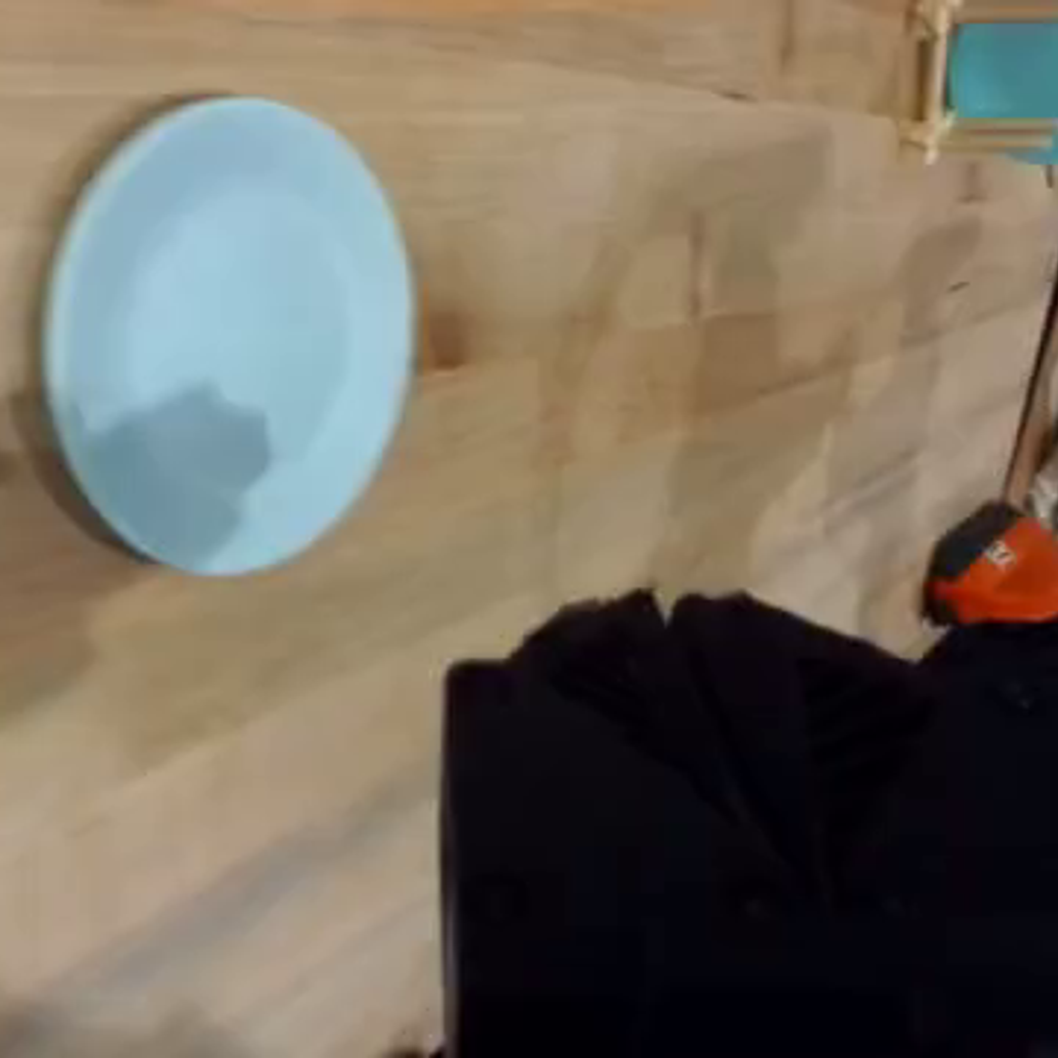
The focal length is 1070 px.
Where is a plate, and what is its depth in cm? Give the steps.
Location: (230, 312)
Endpoints: (229, 101), (229, 574)
Size in pixels = 574 - 101 = 473 px
Actual size ≈ 11.2 cm
Distance from the camera = focal length * actual size / size in pixels = 1070 * 11.2 / 473 = 25.3 cm
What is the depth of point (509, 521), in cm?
38.7
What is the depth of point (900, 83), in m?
0.577
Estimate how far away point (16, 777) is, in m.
0.248
